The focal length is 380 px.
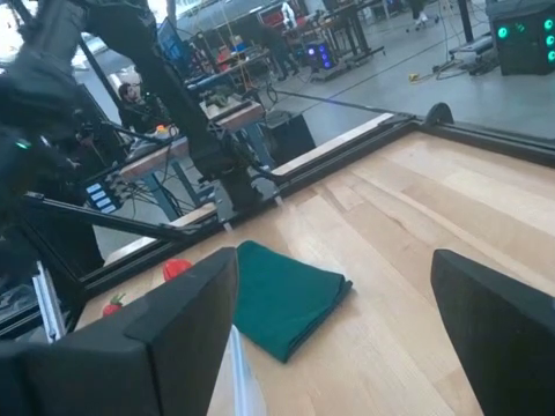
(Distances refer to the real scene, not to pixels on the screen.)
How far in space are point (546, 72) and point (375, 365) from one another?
3.339m

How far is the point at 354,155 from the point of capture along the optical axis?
726 mm

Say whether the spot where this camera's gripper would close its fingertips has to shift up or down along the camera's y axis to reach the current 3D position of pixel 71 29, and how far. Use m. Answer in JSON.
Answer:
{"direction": "up", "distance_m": 0.216}

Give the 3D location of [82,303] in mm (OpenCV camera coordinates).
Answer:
(-344, 169, 685)

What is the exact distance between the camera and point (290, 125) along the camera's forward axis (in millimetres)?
2623

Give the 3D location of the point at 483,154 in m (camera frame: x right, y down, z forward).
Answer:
(0.308, -0.080, 0.531)

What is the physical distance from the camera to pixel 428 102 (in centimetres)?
321.5

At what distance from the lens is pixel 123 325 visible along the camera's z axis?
0.205 ft

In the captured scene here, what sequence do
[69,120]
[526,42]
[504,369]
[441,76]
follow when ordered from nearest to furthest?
[504,369] < [69,120] < [526,42] < [441,76]

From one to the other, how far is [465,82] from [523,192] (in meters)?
3.383

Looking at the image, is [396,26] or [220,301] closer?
[220,301]

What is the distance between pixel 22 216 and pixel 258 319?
0.445 meters

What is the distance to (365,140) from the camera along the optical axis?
2.525ft

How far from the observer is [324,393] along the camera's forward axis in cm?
31.4

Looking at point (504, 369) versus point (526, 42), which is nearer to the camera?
point (504, 369)

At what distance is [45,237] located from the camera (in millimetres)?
658

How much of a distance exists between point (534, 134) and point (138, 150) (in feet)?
7.213

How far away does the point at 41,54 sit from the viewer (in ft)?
1.208

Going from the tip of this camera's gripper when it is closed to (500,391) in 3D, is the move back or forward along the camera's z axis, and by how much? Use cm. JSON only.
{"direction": "back", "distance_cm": 3.4}

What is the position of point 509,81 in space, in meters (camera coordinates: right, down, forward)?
(1.868, -1.021, 2.841)

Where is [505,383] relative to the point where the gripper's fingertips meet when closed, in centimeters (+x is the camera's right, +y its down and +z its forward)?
(2.8, 1.8, -3.6)

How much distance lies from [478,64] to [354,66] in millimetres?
1705

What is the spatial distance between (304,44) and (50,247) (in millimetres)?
4487

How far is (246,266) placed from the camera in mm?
530

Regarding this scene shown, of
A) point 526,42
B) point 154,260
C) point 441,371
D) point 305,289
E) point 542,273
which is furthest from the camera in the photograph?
point 526,42

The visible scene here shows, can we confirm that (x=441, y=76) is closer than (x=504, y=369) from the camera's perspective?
No

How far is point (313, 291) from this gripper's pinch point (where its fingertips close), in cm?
32.0
